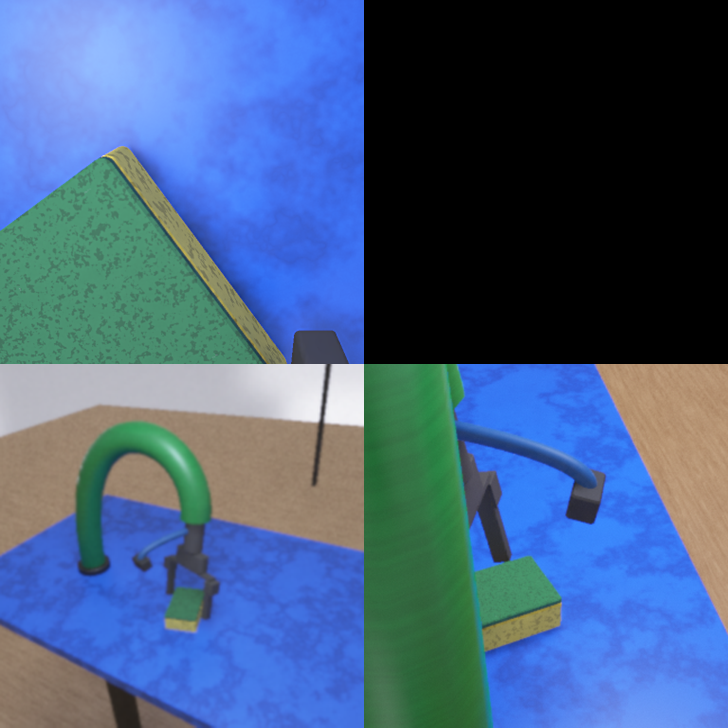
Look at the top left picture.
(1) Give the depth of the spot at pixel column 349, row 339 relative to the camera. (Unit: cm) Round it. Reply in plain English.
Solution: The distance between the lens and the spot at pixel column 349, row 339 is 17 centimetres.
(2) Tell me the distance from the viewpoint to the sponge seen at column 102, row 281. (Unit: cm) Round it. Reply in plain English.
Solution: The distance between the lens and the sponge seen at column 102, row 281 is 13 centimetres.
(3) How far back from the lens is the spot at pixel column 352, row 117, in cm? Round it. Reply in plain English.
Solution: In camera coordinates, the spot at pixel column 352, row 117 has a depth of 15 centimetres.
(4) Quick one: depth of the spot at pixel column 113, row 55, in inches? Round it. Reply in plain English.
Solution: Relative to the camera, the spot at pixel column 113, row 55 sits at a depth of 6 inches.
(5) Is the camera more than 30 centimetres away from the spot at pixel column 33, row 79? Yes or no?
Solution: no
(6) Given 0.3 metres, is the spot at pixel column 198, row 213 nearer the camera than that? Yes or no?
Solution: yes
